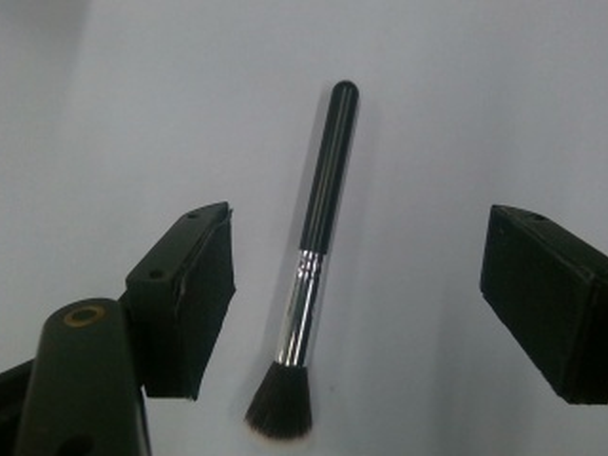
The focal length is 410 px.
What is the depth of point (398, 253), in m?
0.18
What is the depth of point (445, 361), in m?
0.18
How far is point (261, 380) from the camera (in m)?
0.17
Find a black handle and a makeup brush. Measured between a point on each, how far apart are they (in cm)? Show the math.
Black handle: at (339, 130), depth ≈ 17.4 cm
Makeup brush: at (280, 413), depth ≈ 16.6 cm
Offset across the image ≈ 11.9 cm
Depth offset = 17.4 − 16.6 = 0.8 cm
Straight-line distance = √(offset across the image² + depth offset²) = √(11.9² + 0.8²) = 11.9 cm
